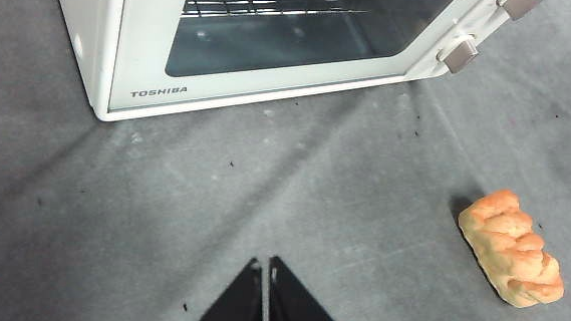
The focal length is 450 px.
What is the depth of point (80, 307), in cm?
29.3
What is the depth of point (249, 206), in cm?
37.0
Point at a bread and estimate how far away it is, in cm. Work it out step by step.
Location: (523, 272)
Edges: (483, 270), (539, 236)
Size in the image = √((539 − 483)² + (270 − 236)²) = 66 px
Physical size ≈ 5.6 cm
Depth = focal length × physical size / size in the image = 450 × 5.6 / 66 = 38.2 cm
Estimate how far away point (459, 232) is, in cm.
44.2
